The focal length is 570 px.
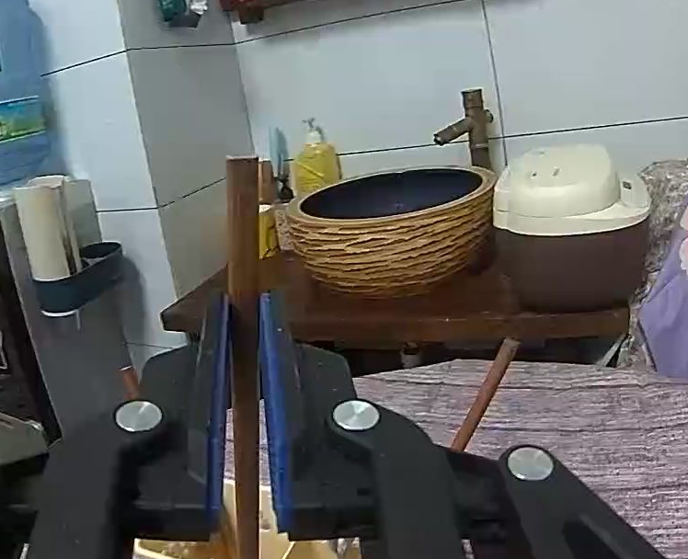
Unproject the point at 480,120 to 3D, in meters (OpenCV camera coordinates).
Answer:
(0.279, -0.303, 1.075)

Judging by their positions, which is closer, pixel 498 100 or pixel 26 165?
pixel 26 165

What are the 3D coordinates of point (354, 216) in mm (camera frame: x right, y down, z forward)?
(22, -127, 1140)

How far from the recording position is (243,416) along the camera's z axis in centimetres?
12.8

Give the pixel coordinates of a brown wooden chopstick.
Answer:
(241, 396)

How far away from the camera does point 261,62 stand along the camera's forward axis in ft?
4.10

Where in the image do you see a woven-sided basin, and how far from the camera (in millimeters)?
[393, 227], 843 millimeters

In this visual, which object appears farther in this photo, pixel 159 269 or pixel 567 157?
pixel 159 269

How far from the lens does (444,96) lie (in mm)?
1158

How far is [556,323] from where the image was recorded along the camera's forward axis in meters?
0.77

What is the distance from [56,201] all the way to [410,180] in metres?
0.68

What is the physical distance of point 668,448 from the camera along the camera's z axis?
1.499ft

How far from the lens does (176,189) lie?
1057mm

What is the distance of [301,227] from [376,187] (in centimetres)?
28.7

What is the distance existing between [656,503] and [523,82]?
91.9 centimetres

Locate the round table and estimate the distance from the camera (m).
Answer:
(654,498), 0.409 m

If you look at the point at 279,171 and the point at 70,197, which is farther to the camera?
the point at 279,171

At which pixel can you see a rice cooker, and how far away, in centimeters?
[572, 227], 69.6 centimeters

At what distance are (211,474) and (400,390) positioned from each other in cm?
60.3

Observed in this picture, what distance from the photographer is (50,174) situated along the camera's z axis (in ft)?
3.27

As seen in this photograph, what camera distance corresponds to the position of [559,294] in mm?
759
